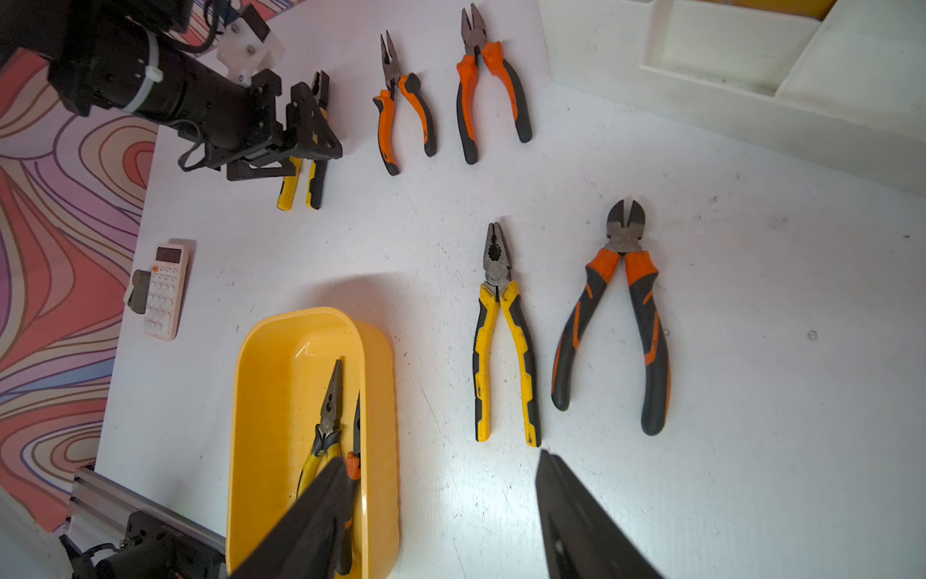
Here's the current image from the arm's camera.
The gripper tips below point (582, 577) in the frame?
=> No.
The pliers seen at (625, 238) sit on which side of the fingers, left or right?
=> Right.
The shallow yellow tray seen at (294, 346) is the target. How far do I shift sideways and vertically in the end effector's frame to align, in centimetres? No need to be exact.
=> Left by 18 cm and down by 14 cm.
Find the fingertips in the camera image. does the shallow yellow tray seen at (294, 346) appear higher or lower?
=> Higher.
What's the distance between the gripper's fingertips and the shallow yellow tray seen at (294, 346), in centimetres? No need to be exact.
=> 34 cm.
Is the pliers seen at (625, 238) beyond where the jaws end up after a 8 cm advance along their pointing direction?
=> Yes.
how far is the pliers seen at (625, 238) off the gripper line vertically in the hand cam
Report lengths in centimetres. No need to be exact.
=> Up by 1 cm.
